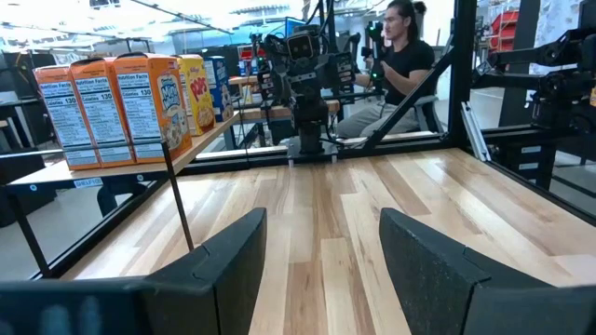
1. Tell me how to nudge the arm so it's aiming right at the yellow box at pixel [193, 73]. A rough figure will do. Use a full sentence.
The alignment correction needed for the yellow box at pixel [193, 73] in the gripper frame is 7 in left and 1 in up.
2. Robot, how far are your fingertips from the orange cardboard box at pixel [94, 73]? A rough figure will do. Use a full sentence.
From the fingertips, the distance to the orange cardboard box at pixel [94, 73] comes to 13 in.
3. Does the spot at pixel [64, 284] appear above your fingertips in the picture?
No.
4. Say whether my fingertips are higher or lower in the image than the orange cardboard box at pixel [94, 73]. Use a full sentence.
The fingertips are lower in the image.
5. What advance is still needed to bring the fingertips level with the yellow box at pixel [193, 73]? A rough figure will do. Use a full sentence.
Ignoring sideways offset, the yellow box at pixel [193, 73] is ahead of the fingertips along the tool axis by 16 in.
